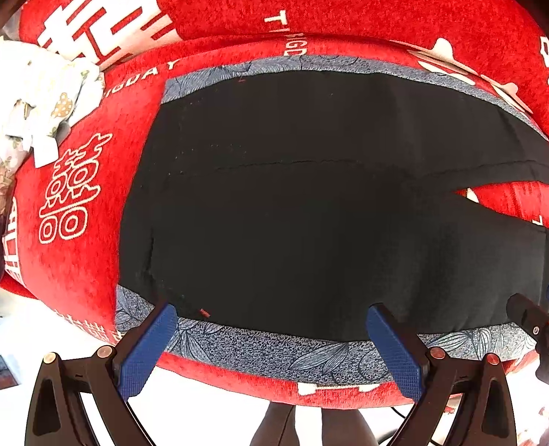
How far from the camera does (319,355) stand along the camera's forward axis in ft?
0.480

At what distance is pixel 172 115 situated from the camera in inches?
9.48

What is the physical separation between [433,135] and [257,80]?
0.196m

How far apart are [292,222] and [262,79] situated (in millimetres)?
171

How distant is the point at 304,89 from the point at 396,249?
17.8 cm

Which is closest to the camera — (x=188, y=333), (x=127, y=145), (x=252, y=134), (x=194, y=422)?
(x=188, y=333)

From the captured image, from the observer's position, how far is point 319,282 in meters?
0.155

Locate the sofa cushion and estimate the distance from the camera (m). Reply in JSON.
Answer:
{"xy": [76, 244], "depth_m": 0.213}

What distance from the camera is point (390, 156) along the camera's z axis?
17.3 cm

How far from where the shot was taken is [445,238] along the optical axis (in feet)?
0.461

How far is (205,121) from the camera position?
0.726 feet

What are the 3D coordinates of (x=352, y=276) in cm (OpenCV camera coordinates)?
(5.5, 3.7, 15.0)

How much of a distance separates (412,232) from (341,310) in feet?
0.256

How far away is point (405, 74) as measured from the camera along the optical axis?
202mm

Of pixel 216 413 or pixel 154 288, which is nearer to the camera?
pixel 154 288

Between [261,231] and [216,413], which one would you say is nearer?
[261,231]

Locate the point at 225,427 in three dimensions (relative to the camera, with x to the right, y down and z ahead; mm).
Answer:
(-162, 690, 526)

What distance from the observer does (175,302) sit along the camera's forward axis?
0.585 ft
